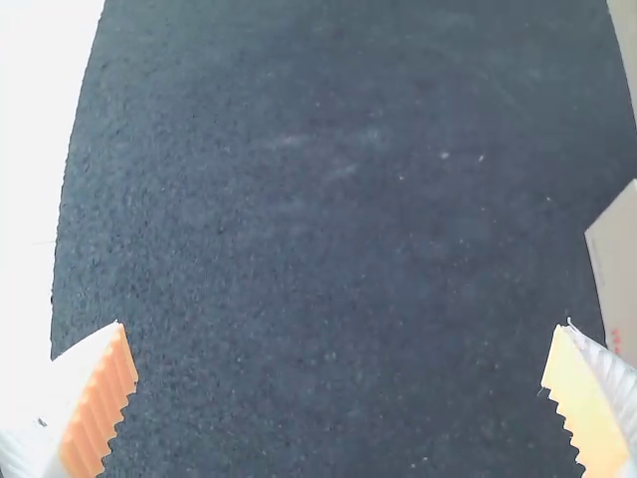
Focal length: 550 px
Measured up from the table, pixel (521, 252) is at 0.0 in.
